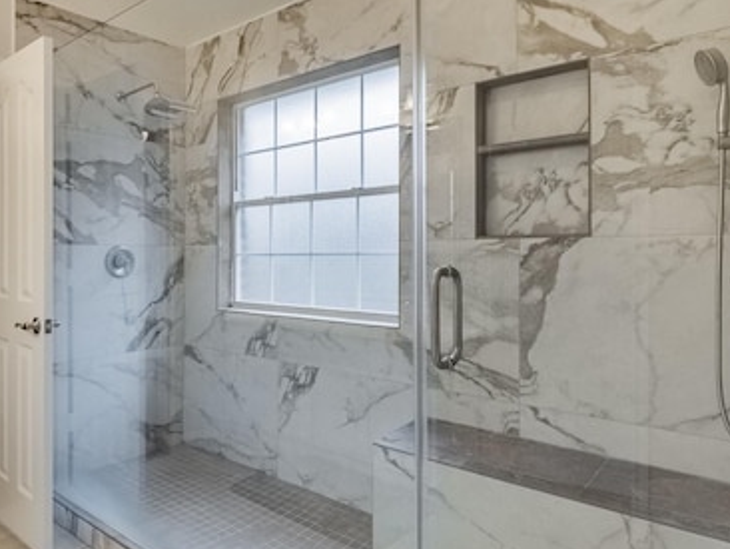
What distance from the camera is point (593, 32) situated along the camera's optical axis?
205cm

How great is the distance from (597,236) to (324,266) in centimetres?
120

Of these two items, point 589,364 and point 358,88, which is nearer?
point 589,364

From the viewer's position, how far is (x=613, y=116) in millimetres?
2040

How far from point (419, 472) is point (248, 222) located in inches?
64.8

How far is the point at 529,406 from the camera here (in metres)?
2.18

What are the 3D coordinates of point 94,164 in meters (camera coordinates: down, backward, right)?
(-0.55, -2.63, -1.35)

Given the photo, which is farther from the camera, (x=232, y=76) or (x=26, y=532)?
(x=232, y=76)

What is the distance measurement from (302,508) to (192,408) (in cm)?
88

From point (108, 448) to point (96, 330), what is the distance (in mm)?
577

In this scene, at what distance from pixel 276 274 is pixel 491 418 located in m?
1.26

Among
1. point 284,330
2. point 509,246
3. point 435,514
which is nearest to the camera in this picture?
point 435,514

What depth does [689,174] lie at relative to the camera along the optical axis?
193 centimetres

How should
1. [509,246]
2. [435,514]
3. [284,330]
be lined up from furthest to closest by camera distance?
[284,330] > [509,246] > [435,514]

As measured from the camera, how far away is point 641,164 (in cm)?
200

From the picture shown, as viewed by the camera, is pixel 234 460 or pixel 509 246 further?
pixel 234 460

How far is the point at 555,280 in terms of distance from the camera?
84.6 inches

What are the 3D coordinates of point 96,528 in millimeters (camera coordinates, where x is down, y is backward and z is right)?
(1005, -2149, -1072)

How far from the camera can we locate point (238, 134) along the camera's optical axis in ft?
9.77

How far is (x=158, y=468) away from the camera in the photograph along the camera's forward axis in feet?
8.96

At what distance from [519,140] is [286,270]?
1.27 metres

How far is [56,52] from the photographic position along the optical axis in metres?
2.40

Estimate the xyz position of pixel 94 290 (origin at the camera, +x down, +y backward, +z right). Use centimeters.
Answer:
(8, -263, -134)
